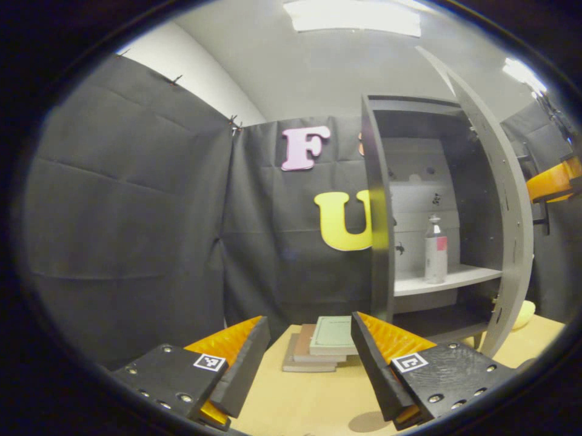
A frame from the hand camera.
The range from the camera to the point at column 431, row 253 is 0.43 m.
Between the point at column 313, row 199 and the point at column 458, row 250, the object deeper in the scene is the point at column 313, row 199.
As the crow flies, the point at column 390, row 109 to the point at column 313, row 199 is 0.68 m.
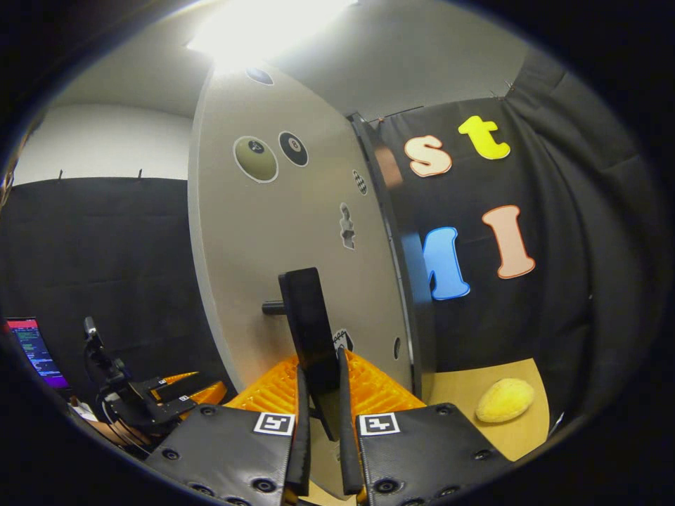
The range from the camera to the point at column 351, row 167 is 0.32 m.
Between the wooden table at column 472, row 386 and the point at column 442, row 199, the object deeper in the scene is the point at column 442, row 199.
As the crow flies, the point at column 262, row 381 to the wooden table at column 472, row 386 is 0.75 m.
